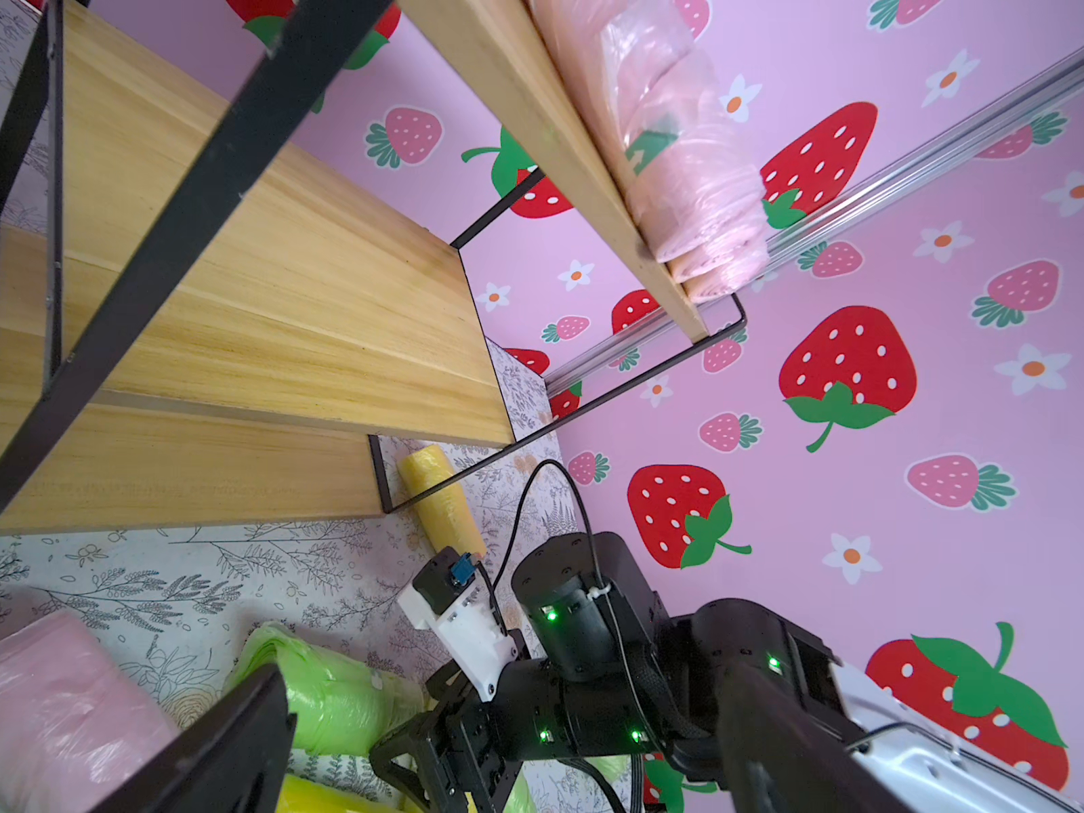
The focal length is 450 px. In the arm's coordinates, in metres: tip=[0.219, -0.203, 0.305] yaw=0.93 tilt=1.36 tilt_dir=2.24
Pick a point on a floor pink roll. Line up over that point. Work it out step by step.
Floor pink roll: pixel (40, 712)
Going straight down, the gripper lands at: (229, 758)
Offset right in the image ~ -0.031 m
Offset up in the image ~ 0.032 m
Image right, in the arm's axes = (cos(yaw), sin(yaw)) = (cos(0.93), sin(0.93)) = (0.598, 0.802)
Image up, in the arm's axes = (-sin(yaw), cos(yaw)) = (-0.802, 0.598)
Move = offset right * image right + offset up * image up = -0.031 * (0.598, 0.802) + 0.032 * (-0.802, 0.598) = (-0.044, -0.006) m
Target = tip + move = (0.219, -0.203) + (-0.044, -0.006) = (0.175, -0.209) m
Length of the move = sqrt((-0.044)**2 + (-0.006)**2) = 0.044 m
Lined up before moving (within 0.02 m)? 0.044 >= 0.02, so no
